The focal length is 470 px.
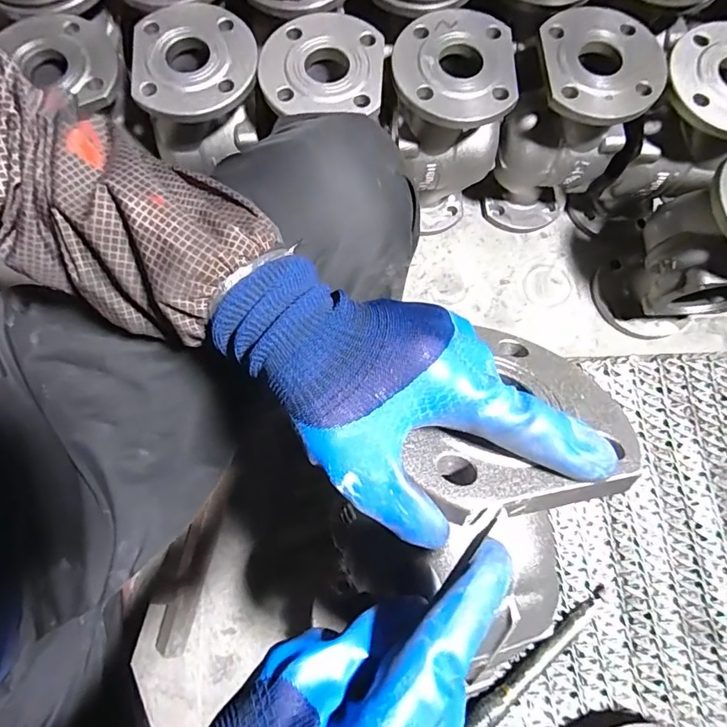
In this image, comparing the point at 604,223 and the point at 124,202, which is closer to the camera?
the point at 124,202

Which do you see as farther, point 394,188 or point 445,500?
point 394,188

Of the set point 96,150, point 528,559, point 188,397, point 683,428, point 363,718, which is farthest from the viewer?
point 683,428

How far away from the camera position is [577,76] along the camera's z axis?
0.55 meters

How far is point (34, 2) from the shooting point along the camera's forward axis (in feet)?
1.72

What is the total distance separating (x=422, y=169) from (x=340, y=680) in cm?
60.1

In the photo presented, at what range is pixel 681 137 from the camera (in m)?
0.61

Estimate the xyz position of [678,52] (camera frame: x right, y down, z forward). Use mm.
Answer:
(373, -370, 563)

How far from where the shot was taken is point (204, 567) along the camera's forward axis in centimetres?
64.2

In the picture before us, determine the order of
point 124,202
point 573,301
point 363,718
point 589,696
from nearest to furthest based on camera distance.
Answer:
point 363,718 → point 124,202 → point 589,696 → point 573,301

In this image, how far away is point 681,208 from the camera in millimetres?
621

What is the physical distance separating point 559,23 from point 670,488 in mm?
558

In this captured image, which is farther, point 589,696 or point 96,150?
point 589,696

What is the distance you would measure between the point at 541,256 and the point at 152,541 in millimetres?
705

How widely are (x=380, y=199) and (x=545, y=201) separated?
62.8 cm

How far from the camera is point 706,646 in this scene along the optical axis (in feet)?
1.63

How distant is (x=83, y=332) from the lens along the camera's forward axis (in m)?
0.29

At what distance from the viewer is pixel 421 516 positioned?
0.21m

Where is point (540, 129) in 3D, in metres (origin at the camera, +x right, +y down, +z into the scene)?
(0.234, -0.311, 0.626)

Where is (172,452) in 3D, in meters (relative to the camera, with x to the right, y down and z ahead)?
(-0.144, 0.067, 0.350)

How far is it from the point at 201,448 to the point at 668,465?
0.49m

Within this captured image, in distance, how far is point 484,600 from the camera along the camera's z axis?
200mm

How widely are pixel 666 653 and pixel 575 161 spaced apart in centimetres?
58.5
